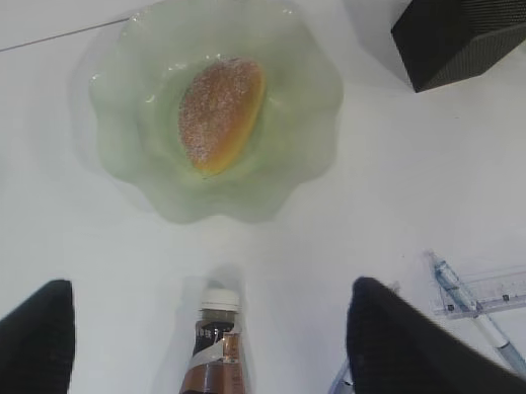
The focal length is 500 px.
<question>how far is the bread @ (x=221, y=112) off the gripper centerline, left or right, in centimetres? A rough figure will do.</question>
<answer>right 1 centimetre</answer>
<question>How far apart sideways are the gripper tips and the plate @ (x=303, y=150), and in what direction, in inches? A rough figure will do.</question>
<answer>right 3 inches</answer>
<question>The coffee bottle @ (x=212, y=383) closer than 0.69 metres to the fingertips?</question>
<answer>yes</answer>
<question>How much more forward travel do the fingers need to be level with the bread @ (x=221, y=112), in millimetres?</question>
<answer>around 306 millimetres</answer>
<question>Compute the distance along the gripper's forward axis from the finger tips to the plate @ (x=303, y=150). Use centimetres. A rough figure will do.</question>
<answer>around 33 centimetres</answer>
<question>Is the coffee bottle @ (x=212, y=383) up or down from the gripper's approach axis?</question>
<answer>down</answer>
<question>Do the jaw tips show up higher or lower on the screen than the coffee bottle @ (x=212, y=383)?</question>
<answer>higher</answer>
